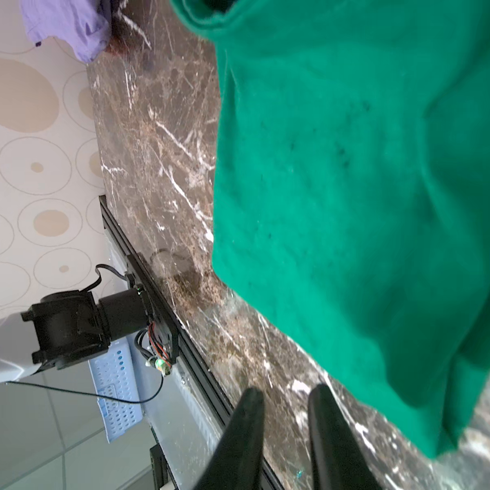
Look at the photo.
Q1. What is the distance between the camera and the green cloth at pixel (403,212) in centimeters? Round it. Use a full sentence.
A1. The camera is separated from the green cloth at pixel (403,212) by 9 centimeters.

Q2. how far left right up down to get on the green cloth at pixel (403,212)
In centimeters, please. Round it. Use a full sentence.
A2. Lining up the fingers on the green cloth at pixel (403,212) means moving them 4 centimeters right and 6 centimeters up.

